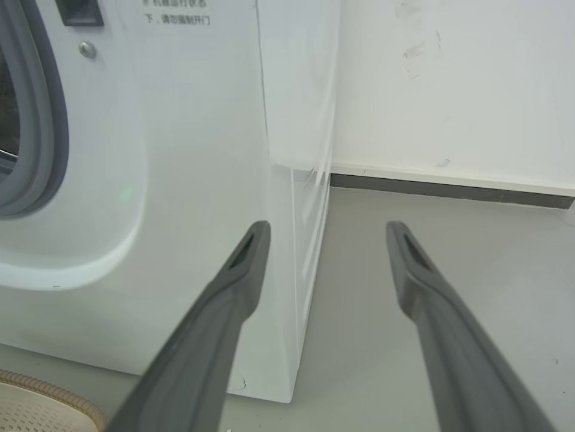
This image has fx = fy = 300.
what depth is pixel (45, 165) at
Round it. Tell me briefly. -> The camera sees pixel (45, 165) at a depth of 24 centimetres.
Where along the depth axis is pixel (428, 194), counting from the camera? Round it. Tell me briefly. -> The distance between the lens and pixel (428, 194) is 81 centimetres.
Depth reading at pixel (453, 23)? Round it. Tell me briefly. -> In camera coordinates, pixel (453, 23) has a depth of 57 centimetres.
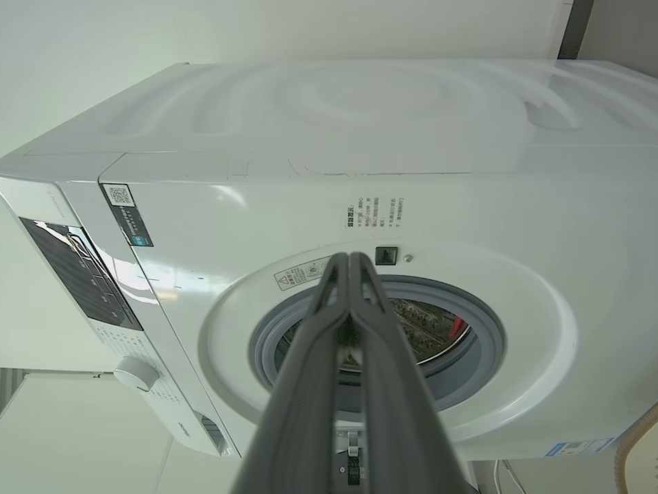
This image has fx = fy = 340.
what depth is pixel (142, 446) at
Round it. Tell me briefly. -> The camera sees pixel (142, 446) at a depth of 136 centimetres.
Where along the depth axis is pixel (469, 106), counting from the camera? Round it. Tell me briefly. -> The distance between the lens and pixel (469, 106) is 41 centimetres.
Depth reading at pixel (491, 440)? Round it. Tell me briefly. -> In camera coordinates, pixel (491, 440) has a depth of 57 centimetres.
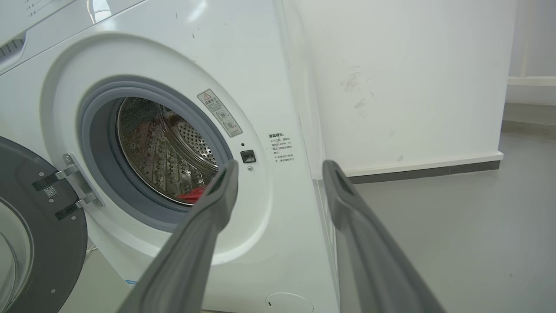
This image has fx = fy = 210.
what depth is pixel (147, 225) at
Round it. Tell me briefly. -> The camera sees pixel (147, 225) at a depth of 50 centimetres.
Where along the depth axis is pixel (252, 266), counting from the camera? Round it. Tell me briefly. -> The distance between the lens and pixel (252, 266) is 46 centimetres.
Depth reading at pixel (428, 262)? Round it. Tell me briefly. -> In camera coordinates, pixel (428, 262) has a depth of 59 centimetres.
